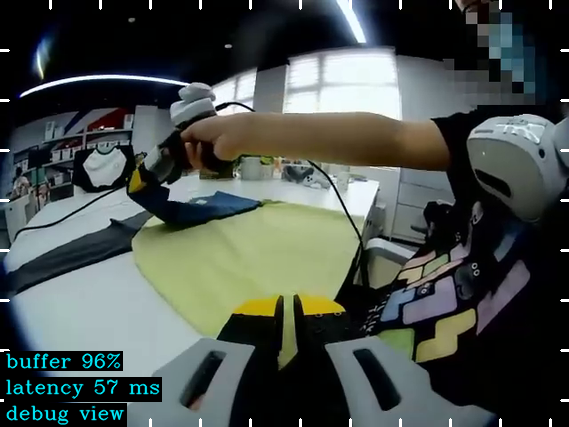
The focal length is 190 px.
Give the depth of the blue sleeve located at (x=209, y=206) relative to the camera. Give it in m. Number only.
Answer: 0.354
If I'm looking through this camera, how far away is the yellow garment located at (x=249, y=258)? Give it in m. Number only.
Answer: 0.207
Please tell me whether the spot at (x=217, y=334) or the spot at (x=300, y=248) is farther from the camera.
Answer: spot at (x=300, y=248)
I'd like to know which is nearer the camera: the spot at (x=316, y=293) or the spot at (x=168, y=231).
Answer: spot at (x=316, y=293)
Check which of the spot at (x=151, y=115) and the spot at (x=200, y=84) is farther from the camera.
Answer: spot at (x=151, y=115)
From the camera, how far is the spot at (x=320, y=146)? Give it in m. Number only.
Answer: 0.216
